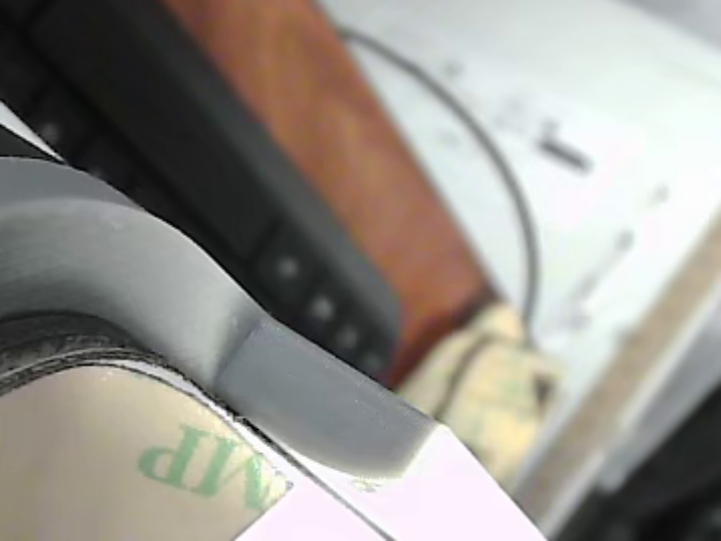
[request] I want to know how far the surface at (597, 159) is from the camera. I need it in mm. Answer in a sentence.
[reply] The camera is 1830 millimetres from the surface at (597, 159).
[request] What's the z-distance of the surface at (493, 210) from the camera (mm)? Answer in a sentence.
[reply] The depth is 1686 millimetres.
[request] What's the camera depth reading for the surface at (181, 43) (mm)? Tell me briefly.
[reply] Looks like 566 millimetres.
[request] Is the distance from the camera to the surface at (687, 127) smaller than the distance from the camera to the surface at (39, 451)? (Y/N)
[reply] N.
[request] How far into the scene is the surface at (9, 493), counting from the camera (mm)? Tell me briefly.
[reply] About 101 millimetres from the camera.
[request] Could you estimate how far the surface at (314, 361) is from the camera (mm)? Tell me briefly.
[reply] Close to 123 millimetres.
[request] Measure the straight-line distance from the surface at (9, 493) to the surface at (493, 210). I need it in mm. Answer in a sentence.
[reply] I get 1599 millimetres.
